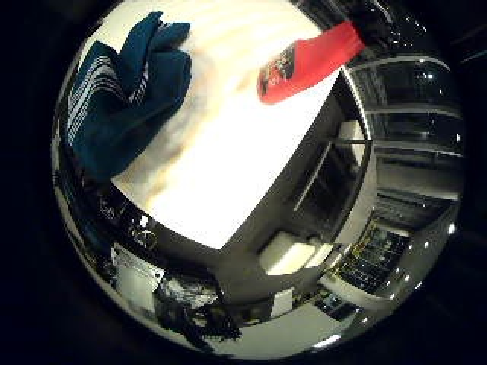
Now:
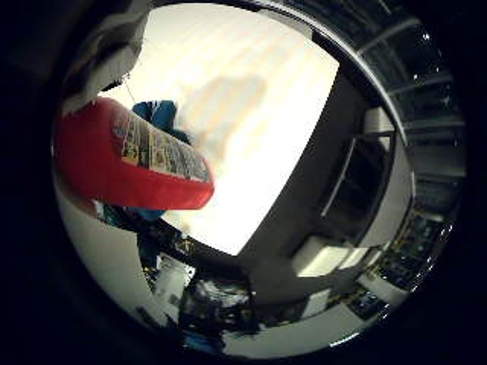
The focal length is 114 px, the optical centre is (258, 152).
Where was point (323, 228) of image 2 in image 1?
[292, 225]
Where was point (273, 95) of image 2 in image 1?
hidden
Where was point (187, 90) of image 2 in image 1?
[208, 24]
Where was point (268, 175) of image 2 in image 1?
[280, 139]
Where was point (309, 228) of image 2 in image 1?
[278, 224]
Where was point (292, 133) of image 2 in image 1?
[306, 103]
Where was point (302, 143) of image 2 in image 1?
[312, 116]
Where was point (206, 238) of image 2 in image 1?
[180, 224]
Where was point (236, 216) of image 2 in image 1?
[232, 190]
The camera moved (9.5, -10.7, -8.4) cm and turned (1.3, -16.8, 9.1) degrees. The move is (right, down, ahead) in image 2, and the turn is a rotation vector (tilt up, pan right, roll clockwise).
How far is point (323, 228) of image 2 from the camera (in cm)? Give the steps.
In image 1: (292, 225)
Lens distortion: too large to triangulate
Depth by eye ≈ 111.0 cm
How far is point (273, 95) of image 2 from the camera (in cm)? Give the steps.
In image 1: hidden, so can't triangulate
Depth by eye ≈ 33.7 cm
